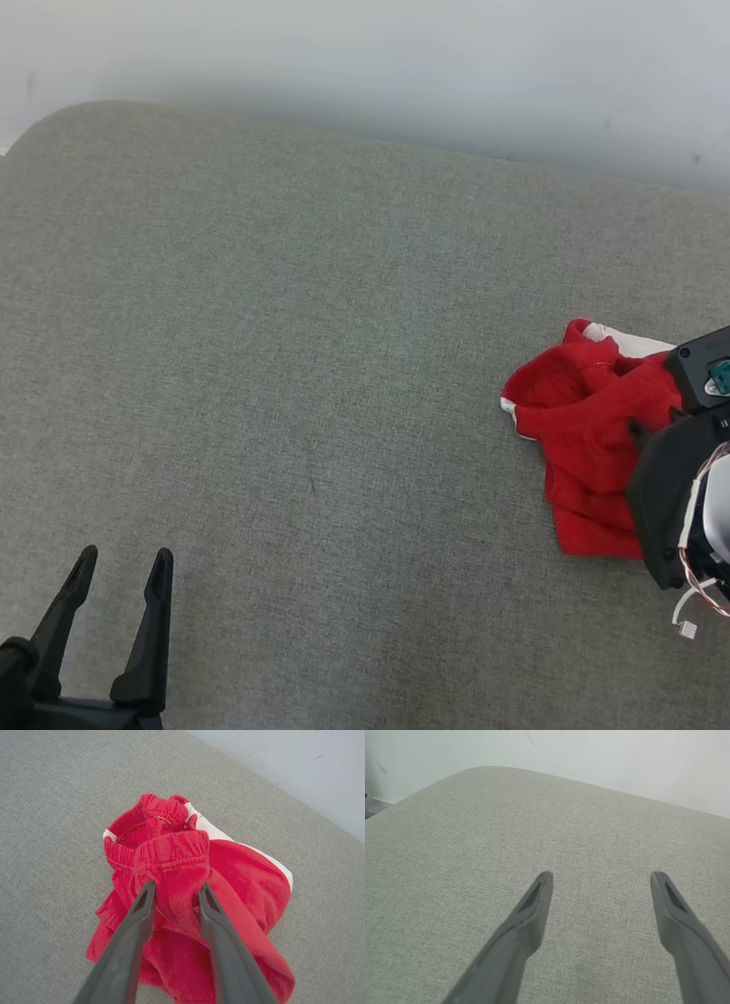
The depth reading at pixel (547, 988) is 17.6 cm.
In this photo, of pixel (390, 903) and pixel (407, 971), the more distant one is pixel (390, 903).
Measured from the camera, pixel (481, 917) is 21.4 cm away.
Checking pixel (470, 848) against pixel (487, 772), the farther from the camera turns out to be pixel (487, 772).
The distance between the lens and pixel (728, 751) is 47.5 cm.
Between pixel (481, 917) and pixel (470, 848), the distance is 8.8 cm.
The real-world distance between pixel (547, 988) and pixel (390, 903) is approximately 14.6 cm.
